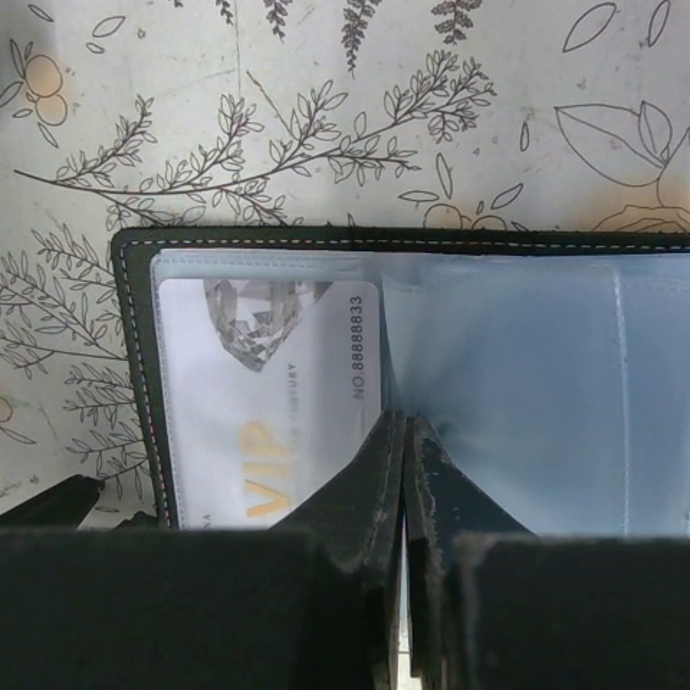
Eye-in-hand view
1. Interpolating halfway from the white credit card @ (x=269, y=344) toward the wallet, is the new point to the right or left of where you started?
right
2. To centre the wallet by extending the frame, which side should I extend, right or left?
right
